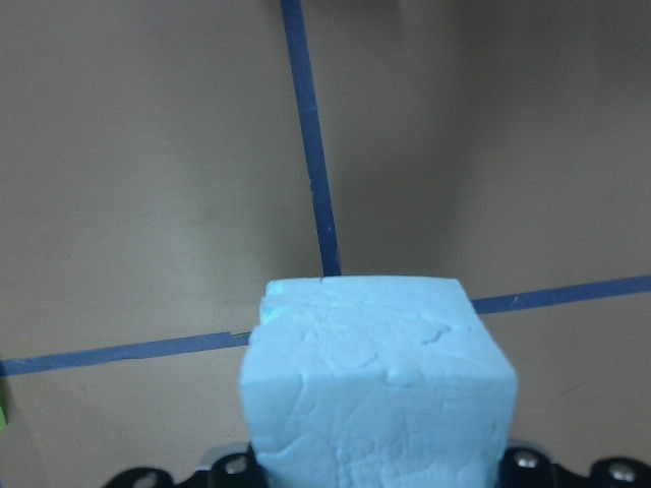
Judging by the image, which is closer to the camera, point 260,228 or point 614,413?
point 260,228

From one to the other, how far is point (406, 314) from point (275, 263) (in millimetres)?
141

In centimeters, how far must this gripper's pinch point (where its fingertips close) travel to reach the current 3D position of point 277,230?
12.5

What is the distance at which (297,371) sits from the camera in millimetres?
107

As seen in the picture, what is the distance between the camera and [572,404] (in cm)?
28.1

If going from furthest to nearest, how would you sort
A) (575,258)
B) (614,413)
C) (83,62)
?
1. (614,413)
2. (575,258)
3. (83,62)

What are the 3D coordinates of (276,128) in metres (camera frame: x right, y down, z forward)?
(-0.027, -0.061, 0.244)

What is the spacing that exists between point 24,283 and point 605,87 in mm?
330

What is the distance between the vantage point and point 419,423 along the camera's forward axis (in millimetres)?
110

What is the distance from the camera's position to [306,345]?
11.6 cm

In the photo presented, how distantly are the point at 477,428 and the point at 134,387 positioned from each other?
23.4cm

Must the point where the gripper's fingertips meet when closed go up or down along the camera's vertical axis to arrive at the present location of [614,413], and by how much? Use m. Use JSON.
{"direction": "down", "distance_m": 0.043}

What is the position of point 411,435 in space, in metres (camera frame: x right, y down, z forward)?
(0.020, 0.045, 0.111)

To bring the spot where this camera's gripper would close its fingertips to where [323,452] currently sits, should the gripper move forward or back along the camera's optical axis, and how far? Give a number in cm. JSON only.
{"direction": "back", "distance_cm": 4.7}

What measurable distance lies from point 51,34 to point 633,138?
30.0 cm

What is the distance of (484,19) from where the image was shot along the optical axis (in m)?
0.230

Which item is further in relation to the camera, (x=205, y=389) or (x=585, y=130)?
(x=205, y=389)

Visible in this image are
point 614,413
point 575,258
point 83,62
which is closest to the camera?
point 83,62

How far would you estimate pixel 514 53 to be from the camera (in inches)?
9.20

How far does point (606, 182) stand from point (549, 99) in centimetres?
5.5

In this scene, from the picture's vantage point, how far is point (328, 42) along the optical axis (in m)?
0.234

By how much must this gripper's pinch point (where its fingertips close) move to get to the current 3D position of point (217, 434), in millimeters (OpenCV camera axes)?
(-81, 59, 131)

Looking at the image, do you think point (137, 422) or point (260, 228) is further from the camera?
point (137, 422)

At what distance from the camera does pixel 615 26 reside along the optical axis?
0.754ft

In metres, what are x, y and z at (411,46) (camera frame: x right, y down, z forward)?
(0.041, -0.099, 0.233)

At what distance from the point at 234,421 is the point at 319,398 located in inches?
7.96

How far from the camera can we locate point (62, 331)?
275mm
